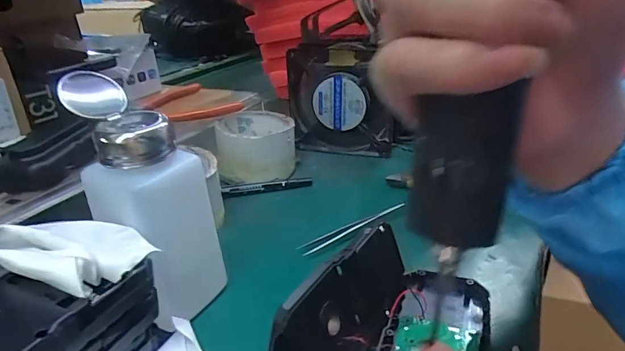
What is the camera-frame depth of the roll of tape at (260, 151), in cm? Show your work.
Opposite edges: (216, 146), (295, 146)
Physical size parallel to the image plane ~ 8.5 cm
Apparent size = 295 - 216 = 79 px
Focal length ~ 410 px
Depth = focal length * physical size / apparent size = 410 * 8.5 / 79 = 44.1 cm
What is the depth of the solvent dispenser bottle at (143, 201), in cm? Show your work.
Opposite edges: (71, 72), (211, 302)
Physical size parallel to the image plane ~ 15.7 cm
Apparent size = sqrt((211 - 71)**2 + (302 - 72)**2) = 269 px
Depth = focal length * physical size / apparent size = 410 * 15.7 / 269 = 23.9 cm
